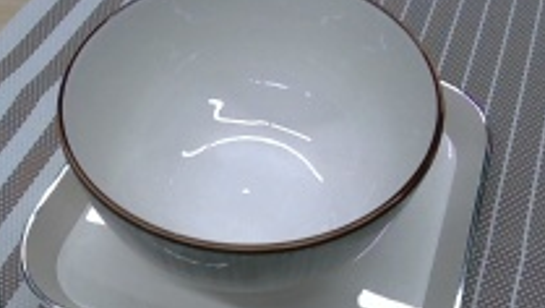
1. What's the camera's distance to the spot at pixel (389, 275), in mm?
211
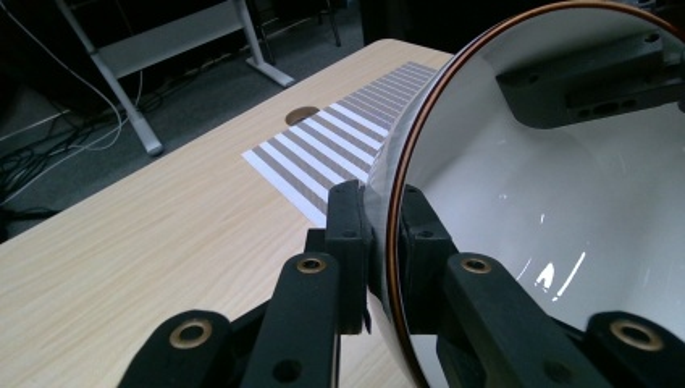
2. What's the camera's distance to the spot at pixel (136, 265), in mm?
336
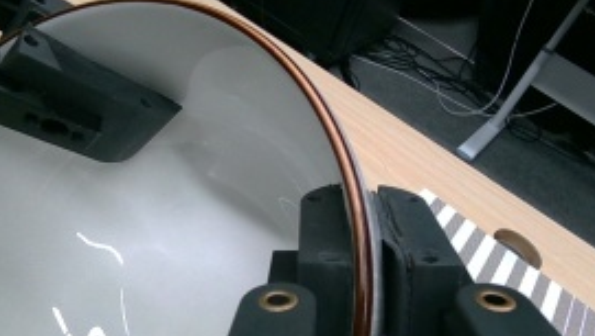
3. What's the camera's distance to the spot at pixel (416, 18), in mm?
2323
